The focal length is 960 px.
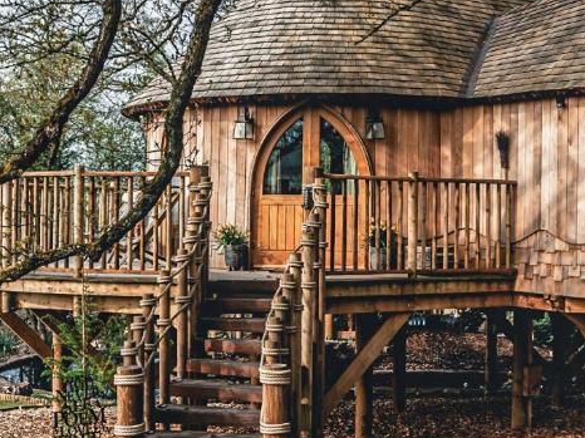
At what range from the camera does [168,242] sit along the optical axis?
35.0 ft

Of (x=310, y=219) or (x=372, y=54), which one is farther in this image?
(x=372, y=54)

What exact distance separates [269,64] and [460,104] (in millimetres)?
2661

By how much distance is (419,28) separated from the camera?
13.7m

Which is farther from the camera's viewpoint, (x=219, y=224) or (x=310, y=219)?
(x=219, y=224)

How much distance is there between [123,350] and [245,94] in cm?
505

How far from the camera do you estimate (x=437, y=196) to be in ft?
36.0

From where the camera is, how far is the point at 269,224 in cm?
1330

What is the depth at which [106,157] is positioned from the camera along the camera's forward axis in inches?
1087

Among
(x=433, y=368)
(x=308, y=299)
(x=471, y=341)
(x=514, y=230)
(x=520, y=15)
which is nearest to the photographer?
(x=308, y=299)

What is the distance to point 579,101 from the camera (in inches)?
428

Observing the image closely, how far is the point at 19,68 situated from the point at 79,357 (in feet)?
52.7

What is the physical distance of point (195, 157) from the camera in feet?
45.1

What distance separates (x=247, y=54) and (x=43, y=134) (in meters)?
7.93

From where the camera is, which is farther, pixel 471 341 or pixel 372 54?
pixel 471 341

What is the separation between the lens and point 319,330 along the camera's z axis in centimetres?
987

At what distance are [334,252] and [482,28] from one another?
5091 millimetres

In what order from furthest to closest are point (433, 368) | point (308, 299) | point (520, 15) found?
point (433, 368) > point (520, 15) > point (308, 299)

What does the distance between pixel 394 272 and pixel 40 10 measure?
4965 millimetres

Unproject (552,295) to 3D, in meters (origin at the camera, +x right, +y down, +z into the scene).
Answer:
(3.03, 0.89, 11.01)

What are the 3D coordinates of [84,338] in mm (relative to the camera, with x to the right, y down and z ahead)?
(-2066, 1188, 9698)

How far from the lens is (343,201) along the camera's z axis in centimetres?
1088

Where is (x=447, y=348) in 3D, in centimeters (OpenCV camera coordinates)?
(333, 277, 2042)
